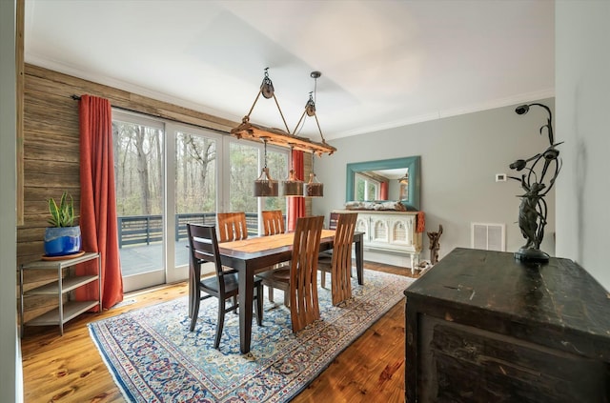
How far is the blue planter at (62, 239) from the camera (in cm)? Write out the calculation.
Opposite edges: (43, 241), (81, 241)
Real size ≈ 33.7 cm
Apparent size = 81 - 43 = 38 px
Focal length ≈ 250 px
Depth = focal length * real size / apparent size = 250 * 33.7 / 38 = 221.7 cm
